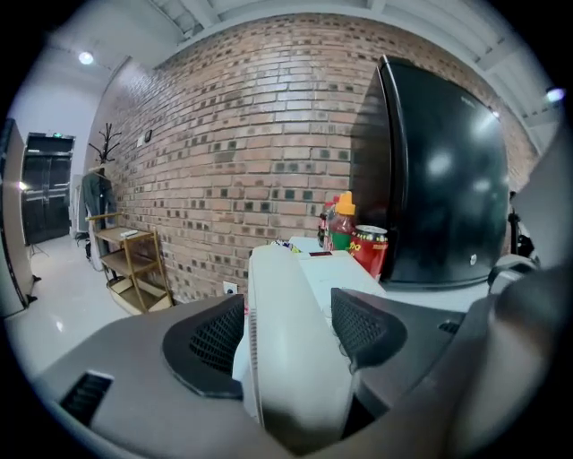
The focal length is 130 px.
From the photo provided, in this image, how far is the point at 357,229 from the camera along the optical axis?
21.5 cm

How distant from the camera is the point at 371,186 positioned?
0.941ft

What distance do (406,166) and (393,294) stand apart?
8.93 inches

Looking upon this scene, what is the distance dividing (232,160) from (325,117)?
475 mm

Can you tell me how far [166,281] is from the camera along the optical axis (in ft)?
2.784

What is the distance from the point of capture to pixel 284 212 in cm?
59.8

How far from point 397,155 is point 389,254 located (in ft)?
0.551

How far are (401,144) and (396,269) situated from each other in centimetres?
20.9

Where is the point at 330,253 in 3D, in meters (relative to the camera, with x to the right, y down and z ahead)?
(0.071, 0.042, 0.218)

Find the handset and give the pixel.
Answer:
(279, 381)

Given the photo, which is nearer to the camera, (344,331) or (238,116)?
(344,331)

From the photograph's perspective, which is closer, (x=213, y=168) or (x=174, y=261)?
(x=213, y=168)

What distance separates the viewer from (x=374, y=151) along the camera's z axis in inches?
10.08

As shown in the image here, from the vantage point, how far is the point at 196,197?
657 millimetres

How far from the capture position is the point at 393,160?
18.2 centimetres

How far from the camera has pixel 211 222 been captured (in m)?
0.668

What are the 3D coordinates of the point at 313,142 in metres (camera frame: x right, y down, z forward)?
(0.111, -0.372, 0.523)

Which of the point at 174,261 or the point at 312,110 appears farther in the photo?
the point at 174,261
